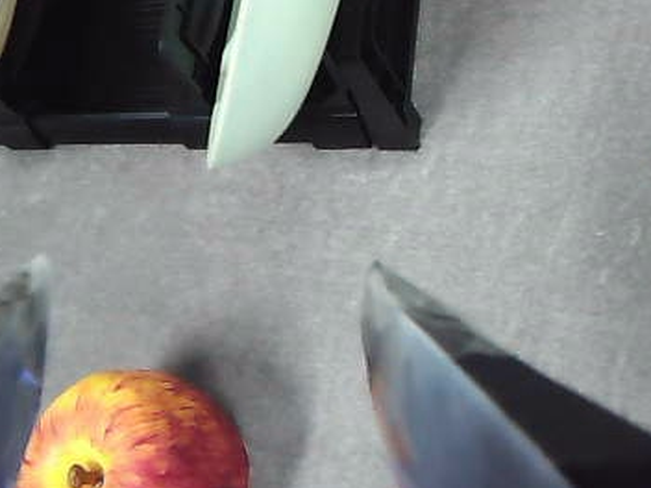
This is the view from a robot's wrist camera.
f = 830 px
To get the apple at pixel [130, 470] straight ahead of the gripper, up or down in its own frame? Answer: down
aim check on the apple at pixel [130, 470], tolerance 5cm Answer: no
